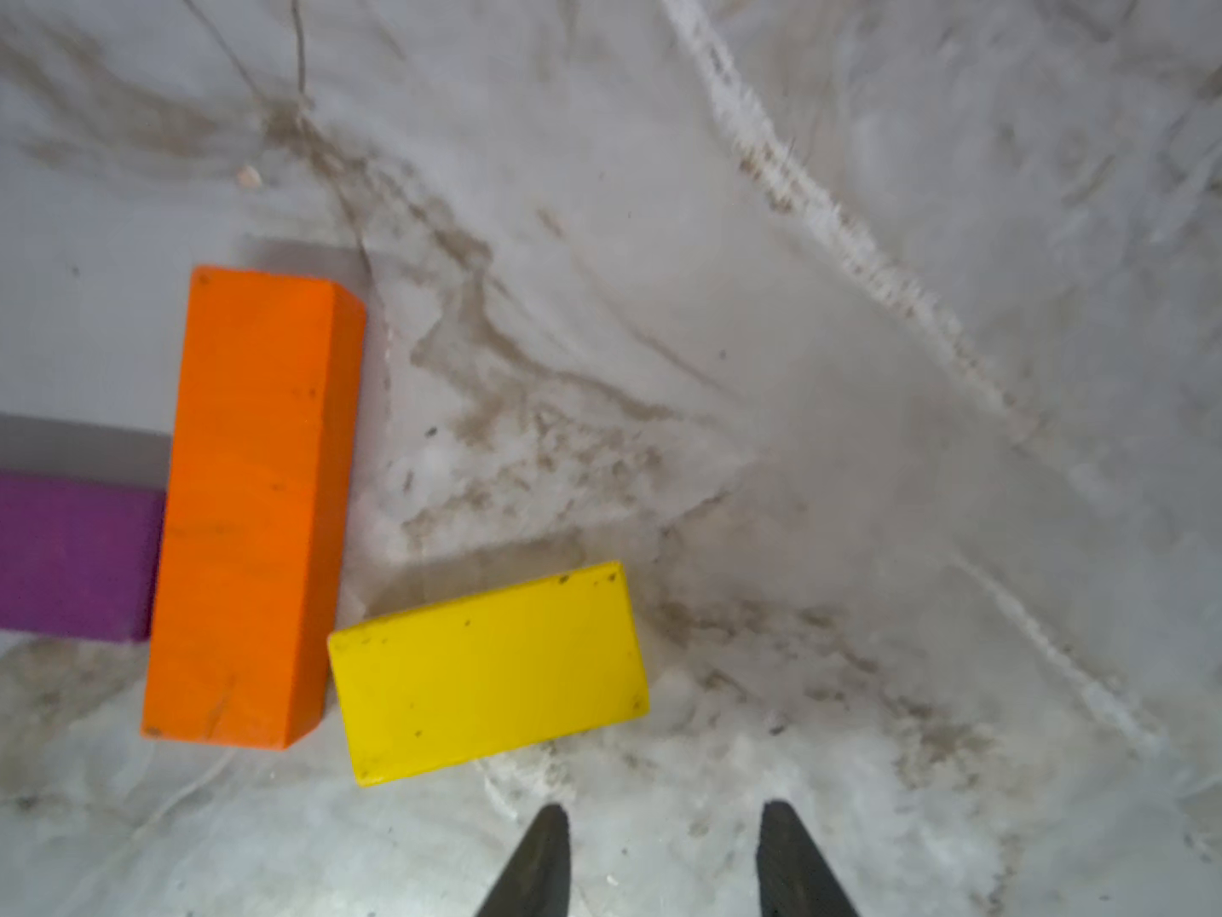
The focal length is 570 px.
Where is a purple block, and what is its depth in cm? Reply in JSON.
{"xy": [3, 549], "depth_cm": 11.1}
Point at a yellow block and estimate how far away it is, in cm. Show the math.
Position in the image: (488, 671)
Endpoints: (341, 710), (638, 637)
Span in pixels = √((638 - 341)² + (710 - 637)²) = 306 px
Actual span ≈ 6.1 cm
Distance from the camera = focal length · actual span / span in pixels = 570 · 6.1 / 306 = 11.4 cm
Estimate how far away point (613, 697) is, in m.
0.12
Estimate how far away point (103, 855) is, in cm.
12.4
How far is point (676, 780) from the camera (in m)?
0.13
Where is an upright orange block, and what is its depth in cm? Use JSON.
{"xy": [250, 504], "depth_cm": 11.4}
